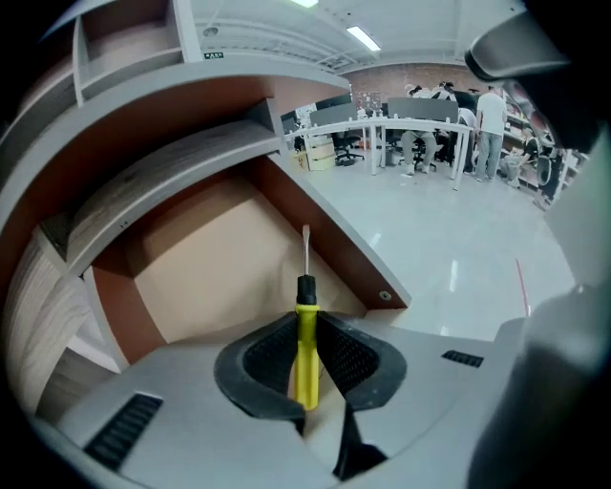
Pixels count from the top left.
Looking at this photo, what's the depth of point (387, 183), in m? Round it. 1.16 meters.
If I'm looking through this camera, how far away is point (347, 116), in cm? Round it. 111 centimeters.
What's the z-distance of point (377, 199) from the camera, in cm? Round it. 99 centimeters.
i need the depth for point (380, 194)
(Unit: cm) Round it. 103 centimeters.
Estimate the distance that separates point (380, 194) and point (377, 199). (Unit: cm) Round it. 9 centimeters.
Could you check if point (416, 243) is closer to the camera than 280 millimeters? No.
